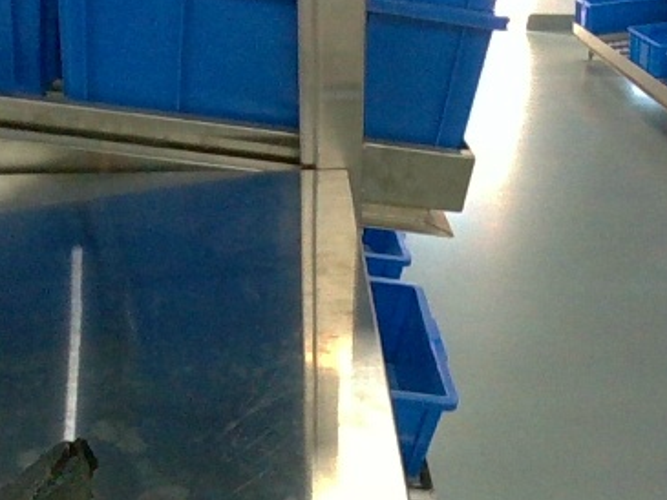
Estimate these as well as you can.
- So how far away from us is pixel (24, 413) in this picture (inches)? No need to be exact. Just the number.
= 17
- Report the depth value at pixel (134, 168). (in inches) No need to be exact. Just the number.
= 31
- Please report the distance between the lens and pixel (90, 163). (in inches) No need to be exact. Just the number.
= 30
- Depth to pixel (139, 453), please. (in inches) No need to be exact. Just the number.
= 15
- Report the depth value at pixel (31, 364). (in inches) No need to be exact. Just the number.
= 18
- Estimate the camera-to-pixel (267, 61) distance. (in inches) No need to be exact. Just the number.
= 31
